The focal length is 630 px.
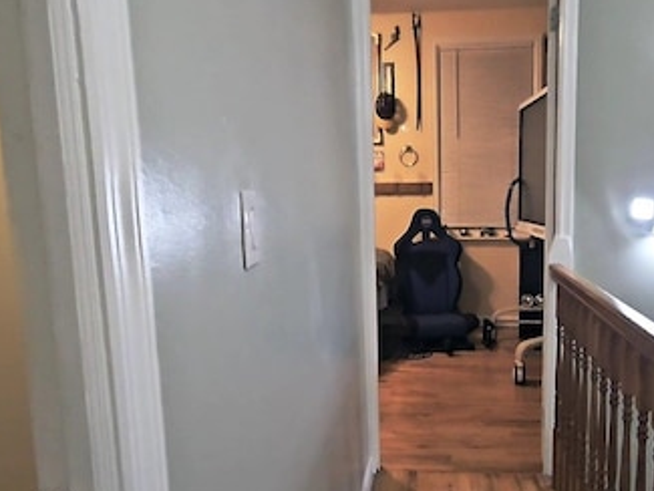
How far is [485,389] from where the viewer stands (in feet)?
12.3

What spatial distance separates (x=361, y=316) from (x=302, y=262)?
1.15 m

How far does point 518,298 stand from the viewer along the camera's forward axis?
4900 millimetres

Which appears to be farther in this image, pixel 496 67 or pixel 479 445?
pixel 496 67

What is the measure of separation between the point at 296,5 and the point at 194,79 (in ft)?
2.52

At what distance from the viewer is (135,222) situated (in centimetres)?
69

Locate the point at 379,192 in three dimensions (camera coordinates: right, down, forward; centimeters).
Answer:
(44, -43, 519)

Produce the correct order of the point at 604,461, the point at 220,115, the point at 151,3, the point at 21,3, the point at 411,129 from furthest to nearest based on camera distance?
the point at 411,129, the point at 604,461, the point at 220,115, the point at 151,3, the point at 21,3

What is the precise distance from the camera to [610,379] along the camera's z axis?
1.61 m

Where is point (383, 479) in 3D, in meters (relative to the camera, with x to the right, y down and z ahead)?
(0.25, 1.01, 2.67)

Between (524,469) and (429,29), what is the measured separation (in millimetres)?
3548

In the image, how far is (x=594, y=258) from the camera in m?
2.57

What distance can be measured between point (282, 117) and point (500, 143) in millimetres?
3905

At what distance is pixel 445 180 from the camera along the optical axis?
5.06m

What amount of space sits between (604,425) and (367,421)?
117 centimetres

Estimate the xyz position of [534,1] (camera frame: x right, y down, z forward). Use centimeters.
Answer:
(153, -179, 458)

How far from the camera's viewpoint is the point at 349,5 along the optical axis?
254 cm

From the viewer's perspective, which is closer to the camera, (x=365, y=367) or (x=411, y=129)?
(x=365, y=367)

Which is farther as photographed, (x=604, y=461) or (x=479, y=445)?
(x=479, y=445)

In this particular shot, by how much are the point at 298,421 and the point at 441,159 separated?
3.92 meters

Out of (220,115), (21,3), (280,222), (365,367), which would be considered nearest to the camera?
(21,3)

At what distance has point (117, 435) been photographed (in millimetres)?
670

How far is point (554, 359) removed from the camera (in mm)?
2543
